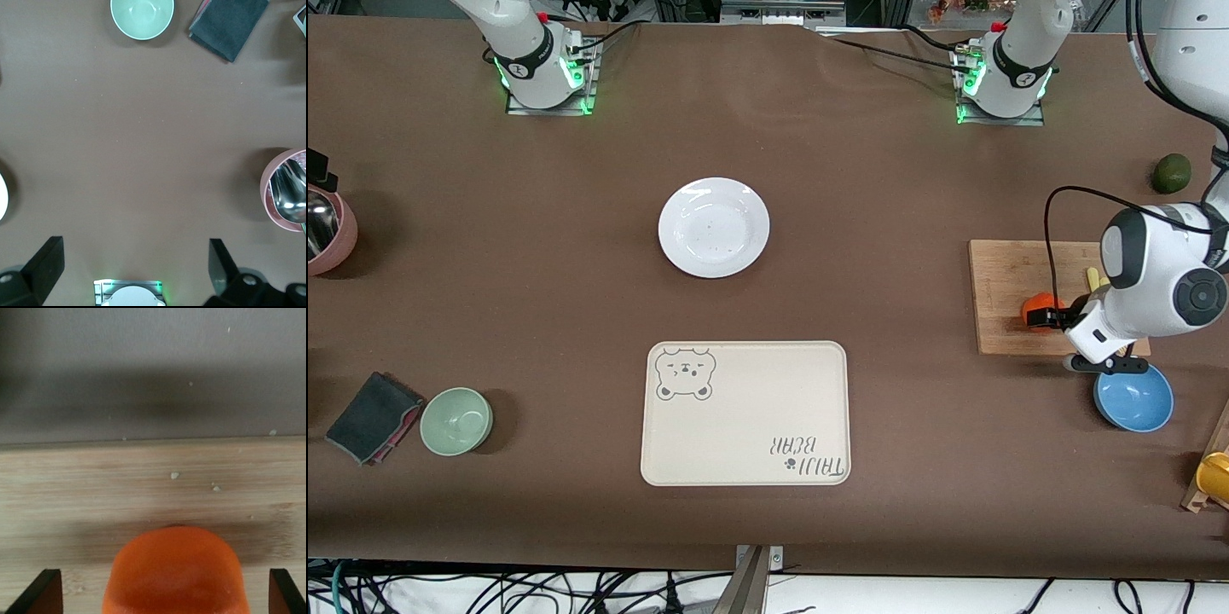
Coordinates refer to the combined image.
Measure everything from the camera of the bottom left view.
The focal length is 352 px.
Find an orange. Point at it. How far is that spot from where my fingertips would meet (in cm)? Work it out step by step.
Where the fingertips would meet: pixel (166, 576), depth ≈ 16.4 cm
Orange: pixel (175, 586), depth ≈ 15.4 cm
Ahead = object depth − fingertip depth = 15.4 − 16.4 = -1.0 cm
Right of the fingertips ≈ 0.4 cm
Down from the fingertips ≈ 0.1 cm
Distance = √(ahead² + right² + down²) = √((-1.0)² + 0.4² + 0.1²) = 1.1 cm
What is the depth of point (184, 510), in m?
0.196
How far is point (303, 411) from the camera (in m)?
0.196
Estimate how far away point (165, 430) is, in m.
0.197
